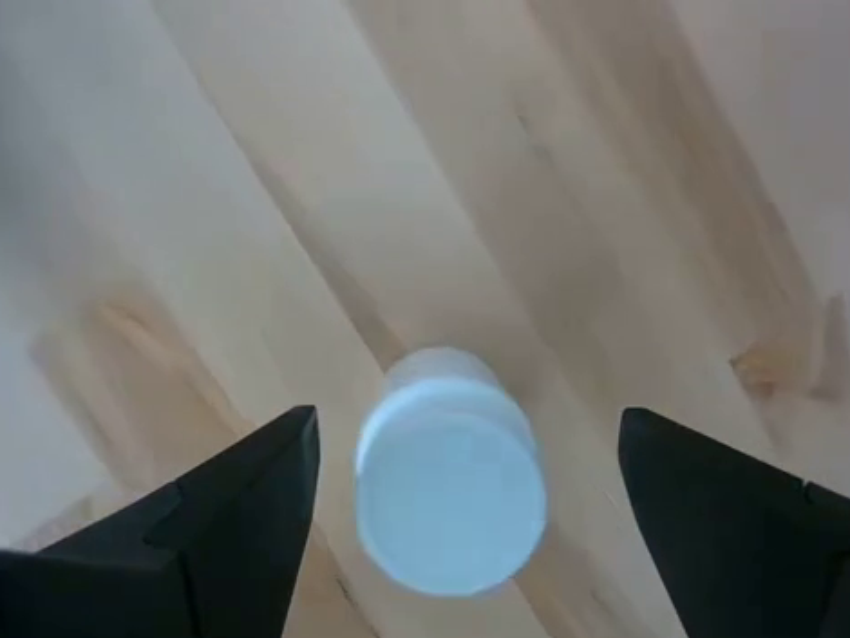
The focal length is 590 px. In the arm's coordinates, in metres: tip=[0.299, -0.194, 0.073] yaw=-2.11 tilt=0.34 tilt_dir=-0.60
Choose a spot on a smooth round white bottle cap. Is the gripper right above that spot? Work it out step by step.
Smooth round white bottle cap: at (453, 490)
Where the gripper would land: (465, 418)
Offset right in the picture ~ -0.003 m
Offset up in the picture ~ -0.015 m
Picture right, in the arm's axes = (cos(yaw), sin(yaw)) = (cos(-2.11), sin(-2.11)) = (-0.513, -0.858)
Picture up, in the arm's axes = (-sin(yaw), cos(yaw)) = (0.858, -0.513)
Move = offset right * picture right + offset up * picture up = -0.003 * (-0.513, -0.858) + (-0.015) * (0.858, -0.513) = (-0.011, 0.010) m
Target = tip + move = (0.299, -0.194) + (-0.011, 0.010) = (0.288, -0.184) m
Distance to move = sqrt((-0.011)**2 + 0.010**2) = 0.015 m
Lined up (within 0.02 m)? 0.015 < 0.02, so yes
